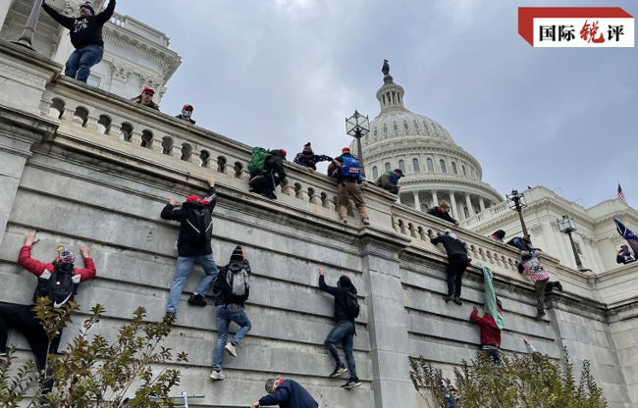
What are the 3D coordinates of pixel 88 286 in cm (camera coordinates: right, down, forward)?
(-370, 133, 830)

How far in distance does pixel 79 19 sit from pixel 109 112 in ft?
9.64

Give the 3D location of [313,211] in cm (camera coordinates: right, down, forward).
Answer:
(-13, 18, 1229)

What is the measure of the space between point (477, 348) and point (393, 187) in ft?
16.5

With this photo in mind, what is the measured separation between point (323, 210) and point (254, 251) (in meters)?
2.53

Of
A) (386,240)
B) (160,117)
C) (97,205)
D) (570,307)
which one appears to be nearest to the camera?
(97,205)

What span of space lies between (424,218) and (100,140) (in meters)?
9.49

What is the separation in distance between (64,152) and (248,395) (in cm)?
535

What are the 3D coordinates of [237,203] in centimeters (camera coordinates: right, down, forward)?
(-171, -1, 1078)

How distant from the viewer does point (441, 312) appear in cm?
1359

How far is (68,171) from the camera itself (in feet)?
29.3

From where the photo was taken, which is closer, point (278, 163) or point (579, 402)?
point (579, 402)

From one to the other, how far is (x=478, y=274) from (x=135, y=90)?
66.7ft

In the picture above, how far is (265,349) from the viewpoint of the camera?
9.71m

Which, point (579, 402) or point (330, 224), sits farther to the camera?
point (330, 224)

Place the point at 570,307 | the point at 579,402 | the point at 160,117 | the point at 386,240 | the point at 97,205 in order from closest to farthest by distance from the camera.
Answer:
the point at 579,402, the point at 97,205, the point at 160,117, the point at 386,240, the point at 570,307

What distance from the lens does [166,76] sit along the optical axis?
98.4ft

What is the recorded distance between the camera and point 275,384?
8477mm

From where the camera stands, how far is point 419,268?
13789mm

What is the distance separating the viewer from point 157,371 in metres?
8.31

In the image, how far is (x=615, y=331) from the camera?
769 inches

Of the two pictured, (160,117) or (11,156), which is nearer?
(11,156)

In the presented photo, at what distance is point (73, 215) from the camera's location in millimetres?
8703
